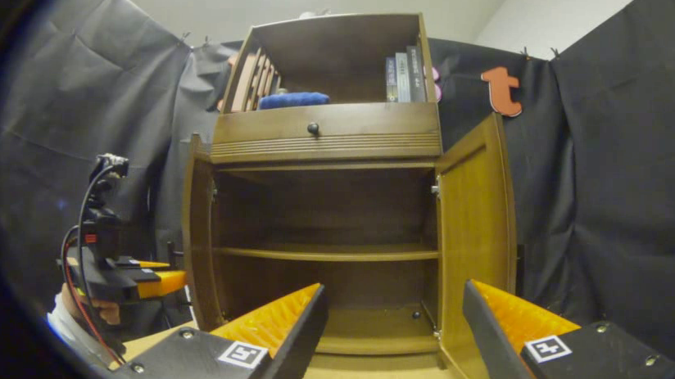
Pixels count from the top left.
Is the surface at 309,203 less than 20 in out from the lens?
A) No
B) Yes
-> A
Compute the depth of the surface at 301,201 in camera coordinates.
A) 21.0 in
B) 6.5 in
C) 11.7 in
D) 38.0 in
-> D
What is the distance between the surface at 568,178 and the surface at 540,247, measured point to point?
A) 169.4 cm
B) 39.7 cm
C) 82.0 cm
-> B
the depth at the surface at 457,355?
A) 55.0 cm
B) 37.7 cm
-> B
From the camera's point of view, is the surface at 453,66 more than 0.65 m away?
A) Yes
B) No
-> A
